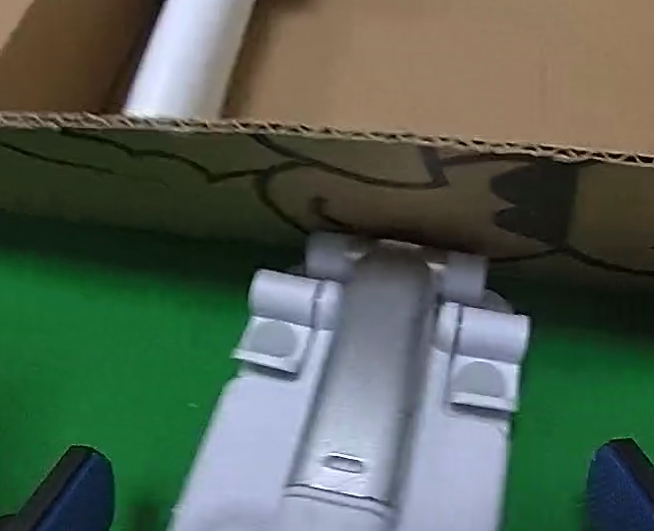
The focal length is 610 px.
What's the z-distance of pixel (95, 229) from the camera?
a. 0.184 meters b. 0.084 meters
a
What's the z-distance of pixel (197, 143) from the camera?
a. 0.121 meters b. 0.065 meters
a
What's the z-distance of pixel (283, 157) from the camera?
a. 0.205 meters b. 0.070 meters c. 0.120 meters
c
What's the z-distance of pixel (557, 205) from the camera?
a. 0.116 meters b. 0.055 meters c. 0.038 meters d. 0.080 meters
a
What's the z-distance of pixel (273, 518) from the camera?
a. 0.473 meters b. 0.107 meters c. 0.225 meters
b
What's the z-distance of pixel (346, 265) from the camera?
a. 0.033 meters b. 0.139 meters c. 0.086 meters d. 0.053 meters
b
